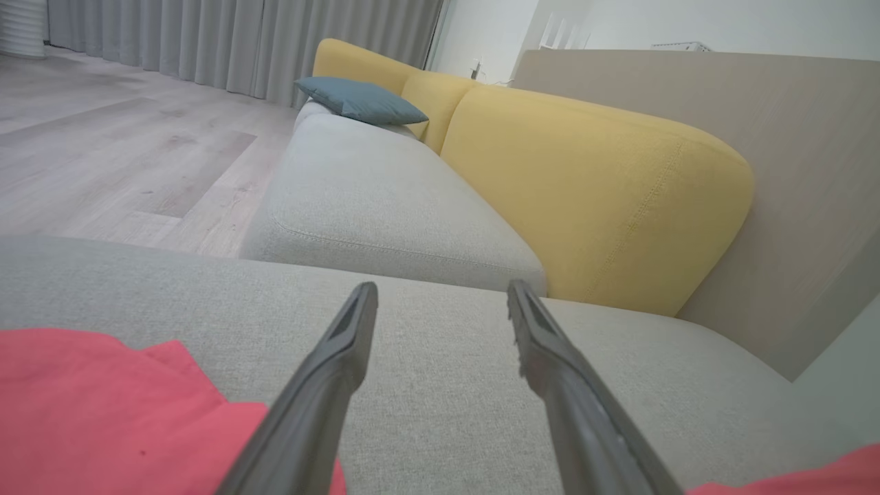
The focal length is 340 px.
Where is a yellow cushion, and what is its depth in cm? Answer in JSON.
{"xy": [619, 188], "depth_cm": 62.1}
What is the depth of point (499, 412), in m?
0.25
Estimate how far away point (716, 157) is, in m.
0.58
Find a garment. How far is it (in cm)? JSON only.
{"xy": [120, 425], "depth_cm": 14.6}
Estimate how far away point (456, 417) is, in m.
0.23
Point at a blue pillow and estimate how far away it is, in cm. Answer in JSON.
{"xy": [359, 100], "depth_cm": 146.1}
